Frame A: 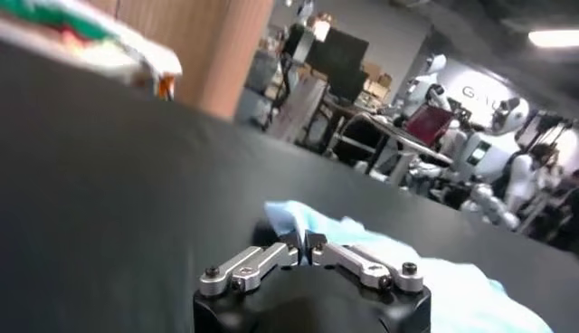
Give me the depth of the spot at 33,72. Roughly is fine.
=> Depth: 0.4 metres.
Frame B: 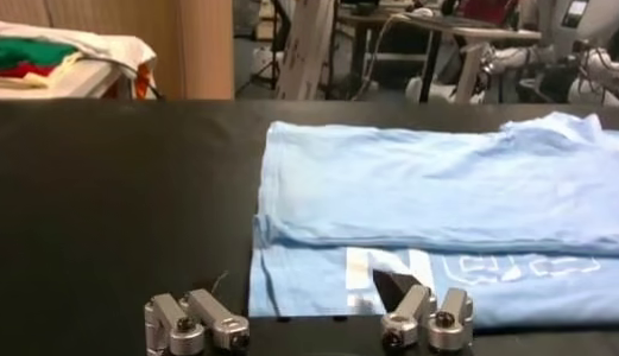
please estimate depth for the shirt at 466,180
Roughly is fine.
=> Close to 0.4 metres.
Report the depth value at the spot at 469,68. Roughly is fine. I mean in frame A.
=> Estimated at 6.0 metres.
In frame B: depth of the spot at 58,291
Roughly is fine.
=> Roughly 0.2 metres.
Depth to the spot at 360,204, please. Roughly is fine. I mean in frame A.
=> Roughly 0.5 metres from the viewpoint.
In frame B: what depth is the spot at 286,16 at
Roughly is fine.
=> Its depth is about 3.6 metres.
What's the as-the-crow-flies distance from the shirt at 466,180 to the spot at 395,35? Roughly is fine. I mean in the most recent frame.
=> Just about 3.8 metres.
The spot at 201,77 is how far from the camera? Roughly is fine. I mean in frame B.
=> Close to 1.6 metres.
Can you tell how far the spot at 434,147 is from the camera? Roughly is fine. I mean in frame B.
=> The camera is 0.5 metres from the spot at 434,147.
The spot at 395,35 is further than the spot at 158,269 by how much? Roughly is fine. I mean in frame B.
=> Roughly 3.6 metres farther from the camera.
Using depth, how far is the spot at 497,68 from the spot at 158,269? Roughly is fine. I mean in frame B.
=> Roughly 2.1 metres.
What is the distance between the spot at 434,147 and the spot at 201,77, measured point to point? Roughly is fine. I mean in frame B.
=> The distance is about 1.4 metres.
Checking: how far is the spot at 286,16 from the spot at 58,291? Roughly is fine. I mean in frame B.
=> Close to 3.7 metres.
